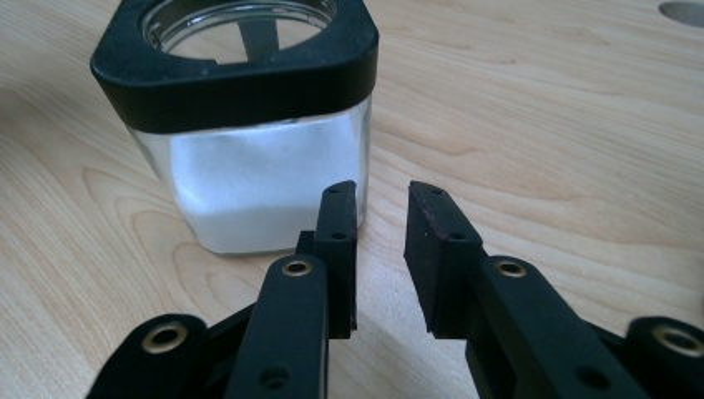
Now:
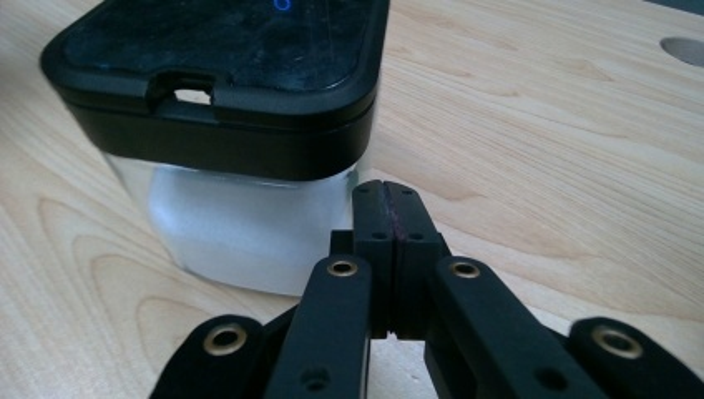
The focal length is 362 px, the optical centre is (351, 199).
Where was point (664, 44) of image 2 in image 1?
[663, 8]
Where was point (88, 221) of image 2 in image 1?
[127, 185]
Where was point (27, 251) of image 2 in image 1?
[77, 211]
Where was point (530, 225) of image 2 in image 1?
[527, 173]
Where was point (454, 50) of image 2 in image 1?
[453, 26]
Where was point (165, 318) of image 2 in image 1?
[198, 259]
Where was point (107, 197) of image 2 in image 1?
[141, 165]
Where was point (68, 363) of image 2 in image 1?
[119, 295]
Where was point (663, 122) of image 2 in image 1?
[659, 79]
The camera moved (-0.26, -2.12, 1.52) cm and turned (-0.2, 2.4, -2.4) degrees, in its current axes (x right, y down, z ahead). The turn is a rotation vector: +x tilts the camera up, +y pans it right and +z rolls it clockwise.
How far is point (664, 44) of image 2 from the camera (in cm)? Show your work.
Same point in image 1: (663, 8)
Lens distortion: small
Corrected for the turn = (663, 8) rotated by (0.2, -2.4, 2.4) degrees = (645, 26)
Parallax in x = 645 - 664 = -19 px
Pixels from centre = 645 - 351 = 294 px
Depth = (focal length · move right - pixels from centre · move ahead) / parallax = (362 · (-0.26) - 294 · 1.52) / (-19) = (-94.12 - 446.88) / (-19) = -541 / (-19) = 28.5 cm
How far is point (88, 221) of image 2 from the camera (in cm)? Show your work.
Same point in image 1: (127, 185)
Lens distortion: small
Corrected for the turn = (127, 185) rotated by (0.2, -2.4, 2.4) degrees = (106, 173)
Parallax in y = 173 - 221 = -48 px
Pixels from centre = 173 - 199 = -26 px
Depth = (focal length · move down - pixels from centre · move ahead) / parallax = (362 · (-2.12) - (-26) · 1.52) / (-48) = (-767.44 - (-39.52)) / (-48) = -727.92 / (-48) = 15.2 cm
